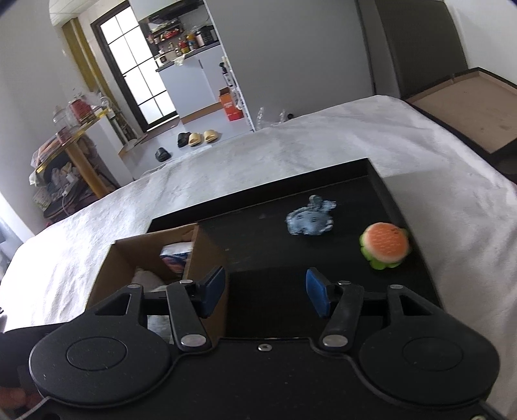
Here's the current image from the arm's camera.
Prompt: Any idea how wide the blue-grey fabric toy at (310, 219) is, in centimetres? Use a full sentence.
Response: In reality, the blue-grey fabric toy at (310, 219) is 6.0 centimetres wide.

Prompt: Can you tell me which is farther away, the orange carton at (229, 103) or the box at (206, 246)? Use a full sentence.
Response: Of the two, the orange carton at (229, 103) and the box at (206, 246), the farther is the orange carton.

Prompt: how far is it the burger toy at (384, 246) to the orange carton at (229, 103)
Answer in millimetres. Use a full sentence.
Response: A straight line from the burger toy at (384, 246) to the orange carton at (229, 103) would be 1973 millimetres long.

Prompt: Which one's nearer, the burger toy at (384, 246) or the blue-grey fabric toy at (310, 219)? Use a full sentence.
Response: Weighing the burger toy at (384, 246) against the blue-grey fabric toy at (310, 219) for camera distance, the nearer is the burger toy.

